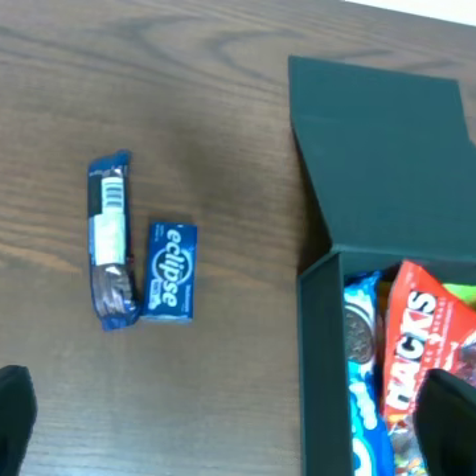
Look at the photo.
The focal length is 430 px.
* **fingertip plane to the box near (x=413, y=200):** 26.6 cm
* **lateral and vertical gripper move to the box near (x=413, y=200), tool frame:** Right: 16.1 cm, down: 5.7 cm
